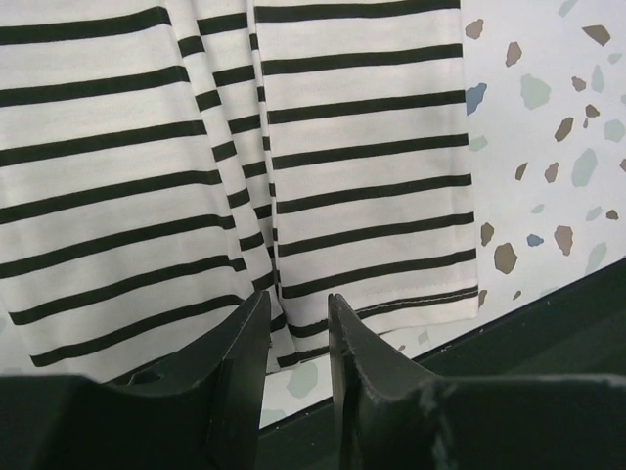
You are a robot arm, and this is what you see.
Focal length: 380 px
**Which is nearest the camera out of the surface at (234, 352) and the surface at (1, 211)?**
the surface at (234, 352)

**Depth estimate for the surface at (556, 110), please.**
19.5 centimeters

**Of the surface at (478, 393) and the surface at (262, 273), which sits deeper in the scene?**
the surface at (262, 273)

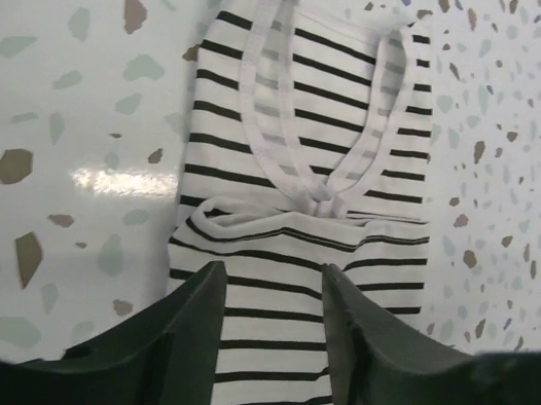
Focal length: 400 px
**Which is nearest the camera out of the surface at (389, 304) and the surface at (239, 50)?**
the surface at (239, 50)

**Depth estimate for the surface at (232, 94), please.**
25.1 centimeters

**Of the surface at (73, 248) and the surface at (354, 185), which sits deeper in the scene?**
the surface at (354, 185)

